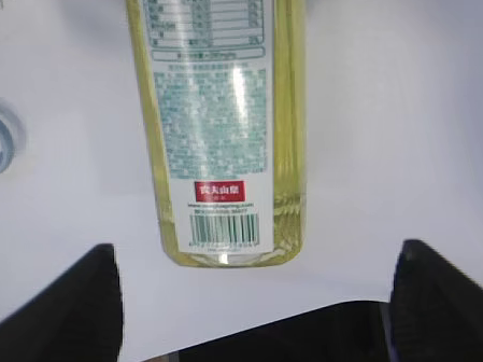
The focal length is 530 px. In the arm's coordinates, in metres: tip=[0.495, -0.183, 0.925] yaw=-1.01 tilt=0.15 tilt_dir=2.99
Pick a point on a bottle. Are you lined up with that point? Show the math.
Bottle: pixel (213, 79)
Spot straight below the gripper: (272, 113)
Error right in the picture ≈ -0.019 m
Error up in the picture ≈ 0.012 m
Picture right, in the arm's axes = (cos(yaw), sin(yaw)) = (cos(-1.01), sin(-1.01)) = (0.532, -0.847)
Picture up, in the arm's axes = (-sin(yaw), cos(yaw)) = (0.847, 0.532)
Move = error right × picture right + error up × picture up = -0.019 × (0.532, -0.847) + 0.012 × (0.847, 0.532) = (0.000, 0.022) m
Target = tip + move = (0.495, -0.183) + (0.000, 0.022) = (0.495, -0.161) m
Length of the move = √(0.000² + 0.022²) = 0.022 m
Lined up (within 0.02 m)? 0.022 ≥ 0.02, so no
